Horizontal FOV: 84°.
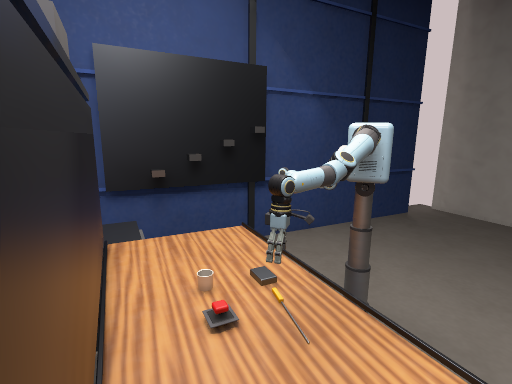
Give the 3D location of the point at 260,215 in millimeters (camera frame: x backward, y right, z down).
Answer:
(-4420, 70, 365)

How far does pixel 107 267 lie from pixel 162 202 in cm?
226.0

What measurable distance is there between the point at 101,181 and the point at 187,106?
136.4cm

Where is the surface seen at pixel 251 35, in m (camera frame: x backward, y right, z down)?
(-3.794, -0.060, -2.084)

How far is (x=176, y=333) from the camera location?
1.012 meters

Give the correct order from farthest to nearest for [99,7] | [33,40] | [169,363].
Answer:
[99,7], [169,363], [33,40]

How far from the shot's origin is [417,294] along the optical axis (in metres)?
2.873

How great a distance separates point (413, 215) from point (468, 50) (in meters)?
3.344

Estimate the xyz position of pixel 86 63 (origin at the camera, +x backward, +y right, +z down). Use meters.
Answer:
(-3.094, -1.841, -1.395)

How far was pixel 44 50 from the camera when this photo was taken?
1.735 feet

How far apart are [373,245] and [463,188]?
307.2cm

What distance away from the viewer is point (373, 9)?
181.80 inches

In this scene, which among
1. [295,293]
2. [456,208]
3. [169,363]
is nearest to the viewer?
[169,363]

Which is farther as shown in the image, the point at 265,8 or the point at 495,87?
the point at 495,87

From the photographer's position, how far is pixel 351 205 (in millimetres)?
5258

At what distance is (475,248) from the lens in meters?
4.089

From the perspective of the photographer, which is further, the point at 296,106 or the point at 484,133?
the point at 484,133

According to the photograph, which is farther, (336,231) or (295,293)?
(336,231)

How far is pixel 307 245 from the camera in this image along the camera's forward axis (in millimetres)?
4139

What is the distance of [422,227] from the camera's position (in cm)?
502.4

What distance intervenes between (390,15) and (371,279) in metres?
4.461

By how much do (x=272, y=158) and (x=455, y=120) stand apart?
4189mm

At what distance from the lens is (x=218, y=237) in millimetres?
1972
